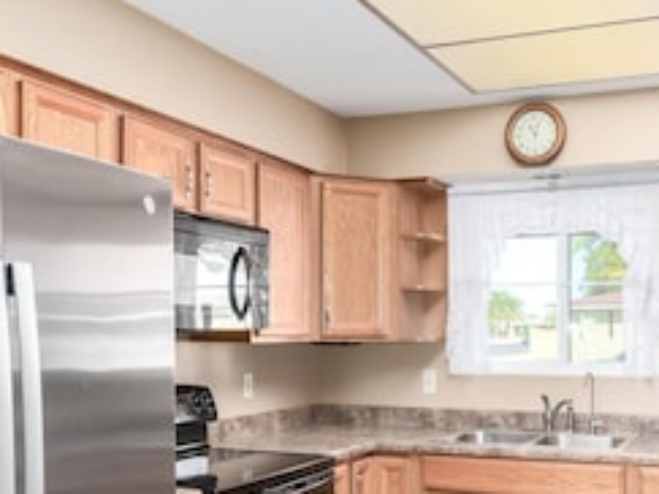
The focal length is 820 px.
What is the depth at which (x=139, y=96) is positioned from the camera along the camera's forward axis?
313 cm

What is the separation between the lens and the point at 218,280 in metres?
2.88

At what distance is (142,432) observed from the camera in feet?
6.30

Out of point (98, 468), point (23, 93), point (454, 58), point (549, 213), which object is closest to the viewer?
point (98, 468)

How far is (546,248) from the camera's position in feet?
13.3

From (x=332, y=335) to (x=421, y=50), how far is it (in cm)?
133

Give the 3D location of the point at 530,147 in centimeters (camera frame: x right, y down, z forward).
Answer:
(99, -47, 396)

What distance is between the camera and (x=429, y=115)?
14.1 feet

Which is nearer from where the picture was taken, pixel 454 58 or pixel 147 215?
pixel 147 215

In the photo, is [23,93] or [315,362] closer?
[23,93]

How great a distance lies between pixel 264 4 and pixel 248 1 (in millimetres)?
55

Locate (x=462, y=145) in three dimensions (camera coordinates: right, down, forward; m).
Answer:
(0.69, -0.51, 4.18)

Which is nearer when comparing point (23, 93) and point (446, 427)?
point (23, 93)

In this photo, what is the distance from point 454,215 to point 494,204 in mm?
222

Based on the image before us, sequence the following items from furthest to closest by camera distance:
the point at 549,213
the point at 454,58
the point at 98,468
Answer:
the point at 549,213
the point at 454,58
the point at 98,468

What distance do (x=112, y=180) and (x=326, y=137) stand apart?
2.50 m

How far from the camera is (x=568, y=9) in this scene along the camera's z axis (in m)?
2.83

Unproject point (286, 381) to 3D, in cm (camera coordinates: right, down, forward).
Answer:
(-21, 69, 414)

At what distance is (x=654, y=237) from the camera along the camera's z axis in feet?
12.4

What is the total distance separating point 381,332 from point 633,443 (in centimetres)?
128

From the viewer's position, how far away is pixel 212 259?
9.40 ft

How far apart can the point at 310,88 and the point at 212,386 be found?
145 cm

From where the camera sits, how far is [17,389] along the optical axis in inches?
62.4
